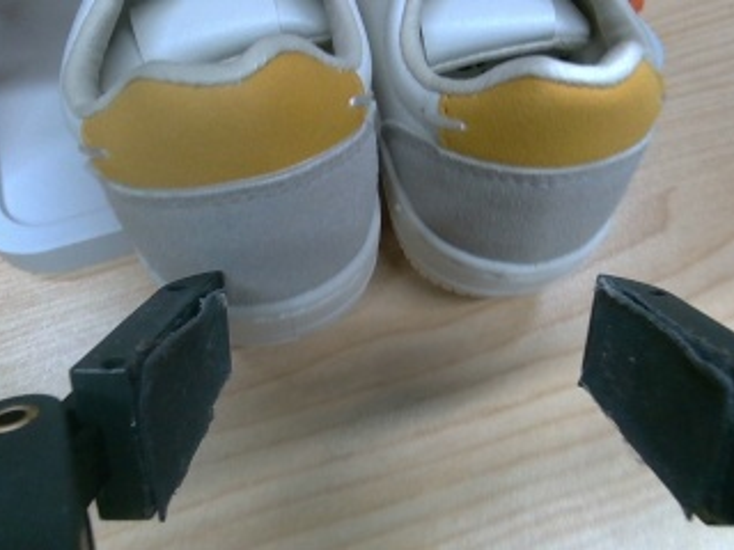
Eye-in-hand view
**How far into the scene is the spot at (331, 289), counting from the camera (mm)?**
104 mm

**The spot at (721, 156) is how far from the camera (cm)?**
18.1 cm

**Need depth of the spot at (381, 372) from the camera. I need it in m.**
0.142 m

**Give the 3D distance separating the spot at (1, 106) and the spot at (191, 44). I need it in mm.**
102 mm

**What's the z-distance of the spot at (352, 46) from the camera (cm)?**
9.8 cm

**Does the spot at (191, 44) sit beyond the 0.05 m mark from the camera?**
Yes

